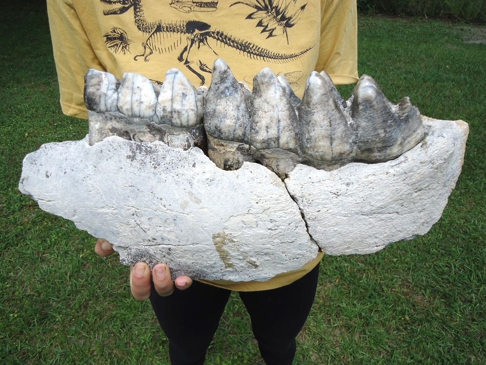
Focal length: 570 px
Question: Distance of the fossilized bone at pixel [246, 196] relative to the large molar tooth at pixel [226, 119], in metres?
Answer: 0.069

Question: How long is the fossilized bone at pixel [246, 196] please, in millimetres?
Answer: 386

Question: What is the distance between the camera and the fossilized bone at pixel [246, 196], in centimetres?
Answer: 49.5

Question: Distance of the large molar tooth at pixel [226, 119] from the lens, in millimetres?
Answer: 480

